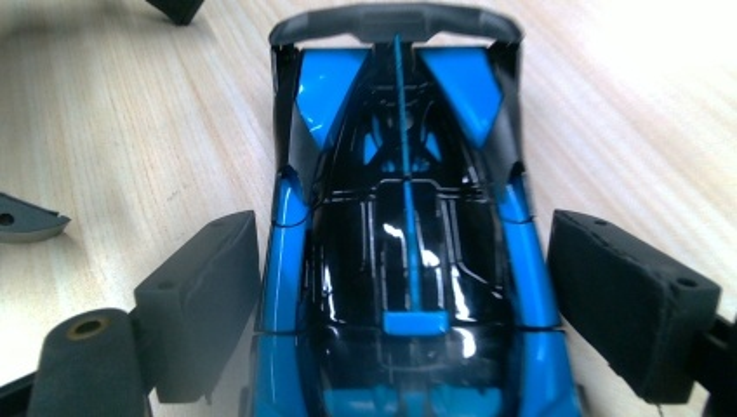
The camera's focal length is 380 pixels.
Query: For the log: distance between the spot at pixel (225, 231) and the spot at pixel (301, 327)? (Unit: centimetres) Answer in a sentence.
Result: They're about 2.5 cm apart.
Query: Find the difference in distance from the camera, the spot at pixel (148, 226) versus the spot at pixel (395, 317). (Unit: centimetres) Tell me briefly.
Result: Approximately 4.4 cm.
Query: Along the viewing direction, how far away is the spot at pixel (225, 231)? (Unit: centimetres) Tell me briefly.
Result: About 7.7 cm.
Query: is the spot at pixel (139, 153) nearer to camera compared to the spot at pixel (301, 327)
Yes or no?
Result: no
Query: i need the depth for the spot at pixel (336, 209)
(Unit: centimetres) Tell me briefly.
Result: Somewhere near 7.9 cm.
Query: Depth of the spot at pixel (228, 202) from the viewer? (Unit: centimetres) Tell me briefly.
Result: 11.8 cm from the camera.
